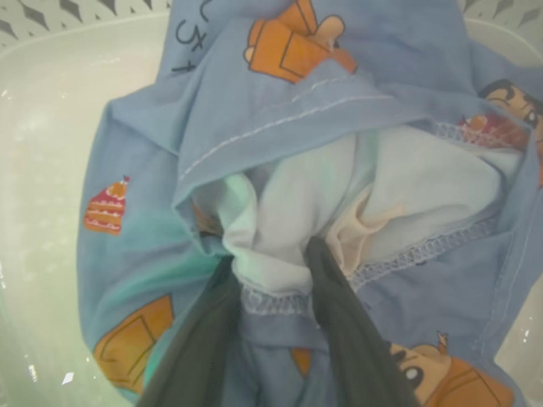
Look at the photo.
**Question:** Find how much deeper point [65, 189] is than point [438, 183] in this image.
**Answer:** I'd say 2.6 cm.

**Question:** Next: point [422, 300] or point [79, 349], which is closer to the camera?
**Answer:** It looks like point [422, 300] is nearer.

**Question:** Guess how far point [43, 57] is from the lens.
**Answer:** Around 9.6 cm.

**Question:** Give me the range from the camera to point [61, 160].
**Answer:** Roughly 10.8 cm from the viewpoint.

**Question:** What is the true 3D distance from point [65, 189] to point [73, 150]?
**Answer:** That's roughly 1.6 cm.

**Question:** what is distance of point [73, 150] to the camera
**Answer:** Close to 10.7 cm.

